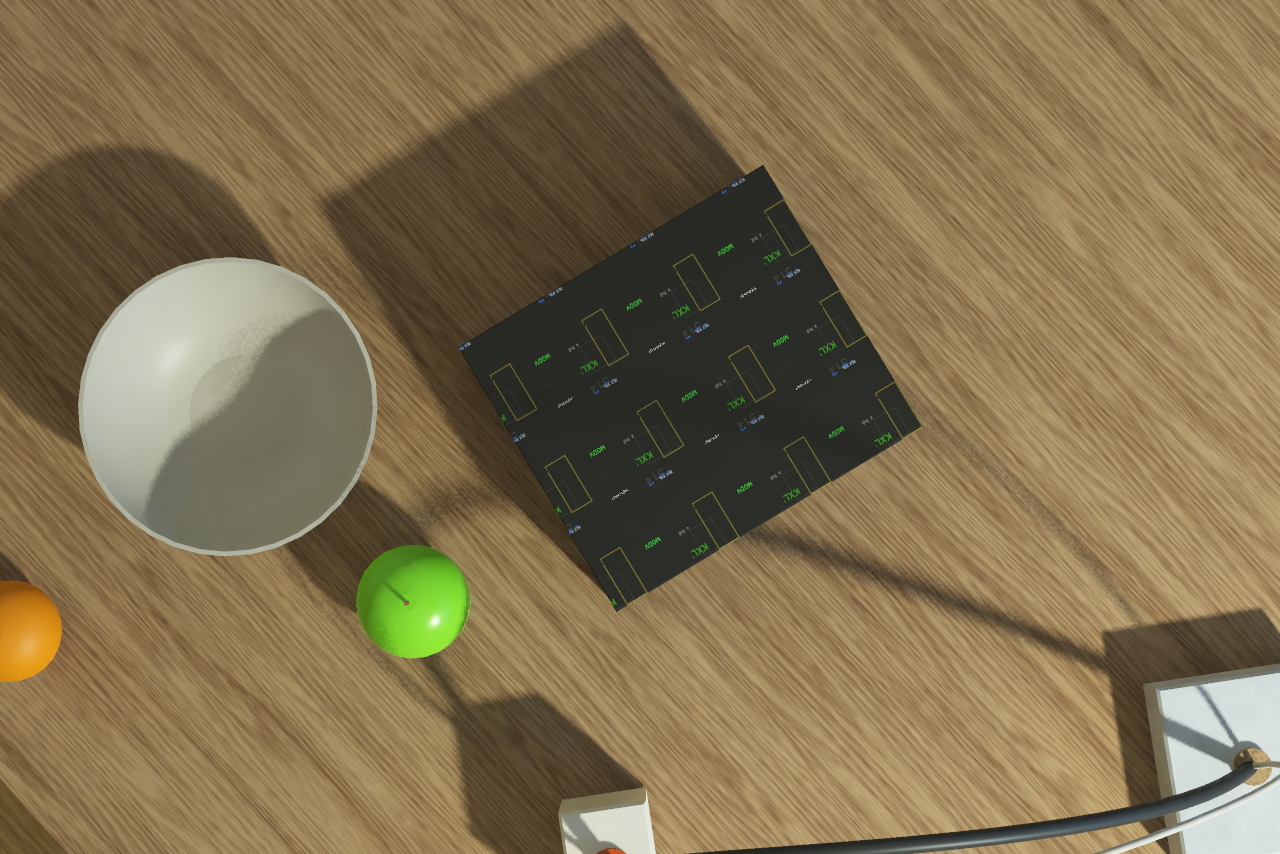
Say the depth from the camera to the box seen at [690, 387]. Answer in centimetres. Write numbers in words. One hundred thirty-two centimetres
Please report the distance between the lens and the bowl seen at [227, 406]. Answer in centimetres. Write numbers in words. One hundred forty-one centimetres
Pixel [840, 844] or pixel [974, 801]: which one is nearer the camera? Pixel [840, 844]
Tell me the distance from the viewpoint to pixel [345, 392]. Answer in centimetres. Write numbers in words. One hundred thirty-nine centimetres
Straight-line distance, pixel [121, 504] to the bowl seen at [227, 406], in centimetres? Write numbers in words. Eleven centimetres
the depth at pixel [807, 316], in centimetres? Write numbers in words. One hundred thirty-two centimetres
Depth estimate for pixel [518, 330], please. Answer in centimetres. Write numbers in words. One hundred thirty-two centimetres
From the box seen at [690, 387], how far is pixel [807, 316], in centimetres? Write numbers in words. Nine centimetres
